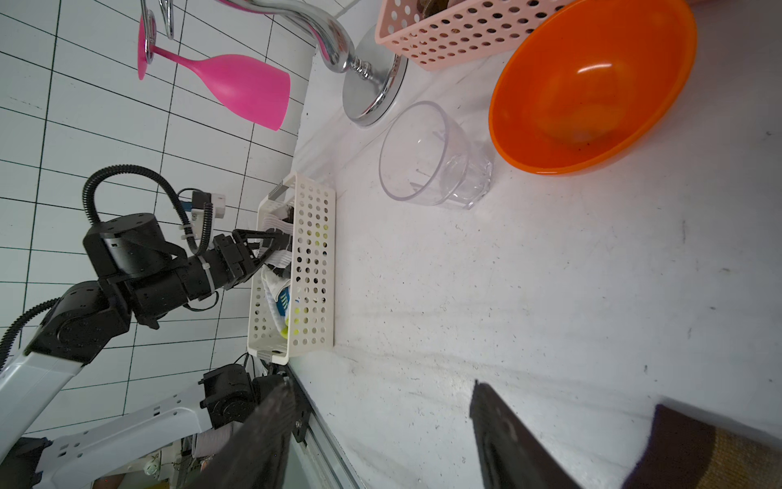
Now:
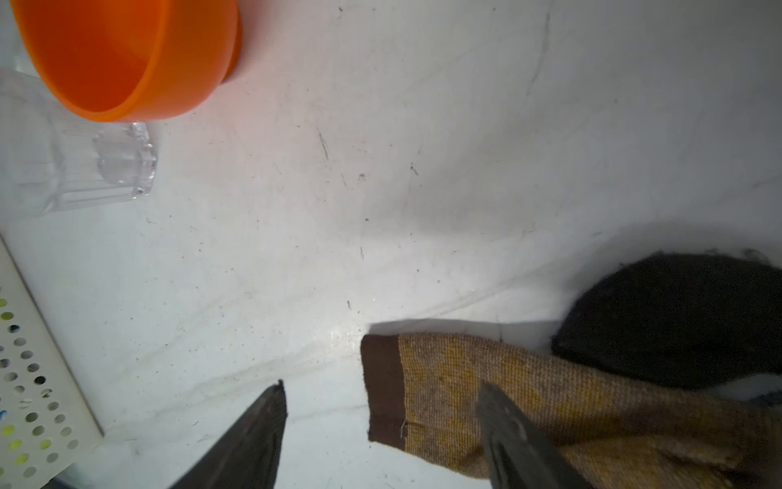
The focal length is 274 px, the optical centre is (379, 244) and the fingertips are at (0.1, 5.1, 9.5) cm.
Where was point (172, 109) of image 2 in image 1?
[571, 176]
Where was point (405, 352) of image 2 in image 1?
[724, 446]
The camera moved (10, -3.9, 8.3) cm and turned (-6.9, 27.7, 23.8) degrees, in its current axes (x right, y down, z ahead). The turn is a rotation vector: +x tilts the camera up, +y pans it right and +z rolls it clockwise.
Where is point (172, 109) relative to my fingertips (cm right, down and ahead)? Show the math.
Match in image 1: (571, 176)
Lens distortion: small
With the camera's turn undone = (571, 176) rotated by (6.9, -27.7, -23.8) degrees = (379, 115)
Disparity in x = 379 - 172 = 207 px
Pixels from centre = 379 - 379 = 0 px
Depth = (focal length * move right - pixels from centre * move ahead) / disparity = (274 * 10 - 0 * 8.3) / 207 = (2740 - 0) / 207 = 2740 / 207 = 13.2 cm
Right of the camera ~ -10.0 cm
Down from the camera ~ -6.1 cm
From the fingertips = (right, down, depth) - fingertips = (-10.0, -6.1, 13.2) - (0.1, 5.1, 9.5) = (-10.1, -11.2, 3.7) cm
Between the fingers? no
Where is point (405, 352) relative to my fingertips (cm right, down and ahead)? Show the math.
Match in image 1: (724, 446)
Lens distortion: small
With the camera's turn undone = (724, 446) rotated by (6.9, -27.7, -23.8) degrees = (519, 267)
Disparity in x = 519 - 405 = 114 px
Pixels from centre = 519 - 379 = 140 px
Depth = (focal length * move right - pixels from centre * move ahead) / disparity = (274 * 10 - 140 * 8.3) / 114 = (2740 - 1162) / 114 = 1578 / 114 = 13.8 cm
Right of the camera ~ 1.3 cm
Down from the camera ~ 5.1 cm
From the fingertips = (right, down, depth) - fingertips = (1.3, 5.1, 13.8) - (0.1, 5.1, 9.5) = (1.2, 0.0, 4.3) cm
Between the fingers? no
